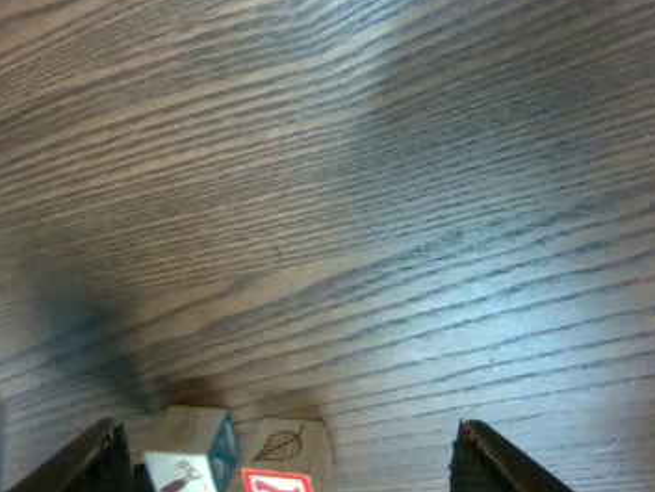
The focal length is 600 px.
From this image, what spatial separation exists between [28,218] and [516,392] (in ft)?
0.691

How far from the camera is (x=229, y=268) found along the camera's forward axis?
23.8 cm

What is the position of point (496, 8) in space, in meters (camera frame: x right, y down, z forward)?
(0.048, -0.068, 0.174)

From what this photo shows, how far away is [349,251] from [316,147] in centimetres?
4.1

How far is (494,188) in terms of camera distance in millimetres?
200

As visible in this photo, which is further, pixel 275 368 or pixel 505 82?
pixel 275 368

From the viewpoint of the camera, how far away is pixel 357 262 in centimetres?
22.4

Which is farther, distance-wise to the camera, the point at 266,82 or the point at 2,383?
the point at 2,383

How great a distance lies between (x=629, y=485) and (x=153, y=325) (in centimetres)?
20.5

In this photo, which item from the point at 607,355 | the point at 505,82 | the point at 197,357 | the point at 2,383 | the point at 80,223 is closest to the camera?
the point at 505,82

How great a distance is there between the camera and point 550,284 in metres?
0.212

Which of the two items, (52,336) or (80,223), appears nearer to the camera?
(80,223)

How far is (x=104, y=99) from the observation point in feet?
0.700

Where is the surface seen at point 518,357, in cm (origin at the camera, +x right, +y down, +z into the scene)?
(7.0, 4.1, 22.9)

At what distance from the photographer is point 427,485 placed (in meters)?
0.272

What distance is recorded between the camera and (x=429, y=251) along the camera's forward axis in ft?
0.708

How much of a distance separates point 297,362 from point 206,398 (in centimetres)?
5.3

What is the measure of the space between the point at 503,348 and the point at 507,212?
0.056m

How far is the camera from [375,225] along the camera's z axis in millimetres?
215

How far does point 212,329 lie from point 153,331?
29 millimetres

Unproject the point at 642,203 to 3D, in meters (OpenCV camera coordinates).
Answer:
(0.097, -0.013, 0.192)

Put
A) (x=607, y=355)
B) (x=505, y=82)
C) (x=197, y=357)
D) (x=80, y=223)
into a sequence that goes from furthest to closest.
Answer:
(x=197, y=357), (x=80, y=223), (x=607, y=355), (x=505, y=82)

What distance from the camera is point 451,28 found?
17.9 cm
